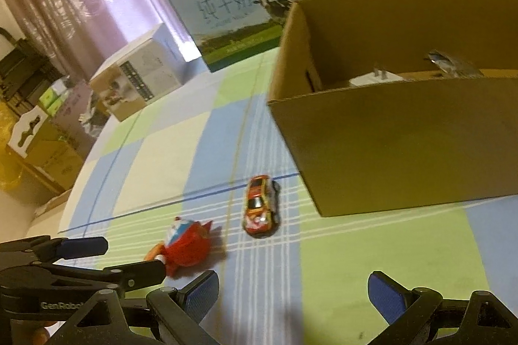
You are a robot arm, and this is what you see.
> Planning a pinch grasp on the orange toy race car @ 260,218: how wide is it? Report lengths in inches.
The orange toy race car @ 260,218 has a width of 1.2in.
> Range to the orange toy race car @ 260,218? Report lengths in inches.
Measured from the camera, the orange toy race car @ 260,218 is 9.6in away.
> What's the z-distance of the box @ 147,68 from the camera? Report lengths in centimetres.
Relative to the camera, the box @ 147,68 sits at a depth of 44.7cm.
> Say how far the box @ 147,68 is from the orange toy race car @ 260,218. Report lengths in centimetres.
The box @ 147,68 and the orange toy race car @ 260,218 sit about 44.1cm from each other.
